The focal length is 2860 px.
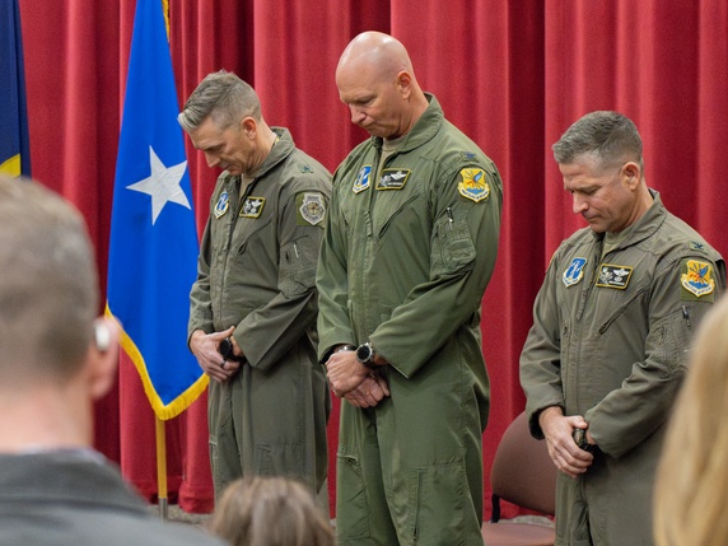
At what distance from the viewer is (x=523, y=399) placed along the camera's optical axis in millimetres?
10840

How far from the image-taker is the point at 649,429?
6480 mm

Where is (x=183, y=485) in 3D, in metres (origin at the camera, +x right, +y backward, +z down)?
(-0.74, -11.67, 0.87)

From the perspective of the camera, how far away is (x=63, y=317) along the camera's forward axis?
2093 millimetres

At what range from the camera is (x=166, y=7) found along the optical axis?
10.6 metres

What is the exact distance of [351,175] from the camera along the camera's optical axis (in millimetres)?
7871

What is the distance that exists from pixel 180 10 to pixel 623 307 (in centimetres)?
545

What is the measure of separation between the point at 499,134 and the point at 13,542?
354 inches

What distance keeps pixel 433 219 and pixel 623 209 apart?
811 millimetres

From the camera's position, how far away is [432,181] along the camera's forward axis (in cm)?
747

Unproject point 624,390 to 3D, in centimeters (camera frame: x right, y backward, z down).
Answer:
(59, -645, 26)

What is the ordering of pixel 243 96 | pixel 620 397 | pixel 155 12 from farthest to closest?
pixel 155 12 → pixel 243 96 → pixel 620 397

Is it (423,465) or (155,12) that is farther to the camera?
(155,12)

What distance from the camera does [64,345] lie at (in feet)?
6.85

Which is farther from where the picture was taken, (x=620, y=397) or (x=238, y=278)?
(x=238, y=278)

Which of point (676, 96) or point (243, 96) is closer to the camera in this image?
point (243, 96)

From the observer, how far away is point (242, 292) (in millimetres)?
8465

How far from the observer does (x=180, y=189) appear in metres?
9.82

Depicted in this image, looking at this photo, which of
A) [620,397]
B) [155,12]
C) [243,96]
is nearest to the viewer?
[620,397]

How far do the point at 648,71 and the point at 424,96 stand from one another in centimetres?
261

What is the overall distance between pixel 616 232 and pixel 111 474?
491 cm

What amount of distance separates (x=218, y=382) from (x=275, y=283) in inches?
13.5

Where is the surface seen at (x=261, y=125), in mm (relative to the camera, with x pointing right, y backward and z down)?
(-307, -8565, -443)
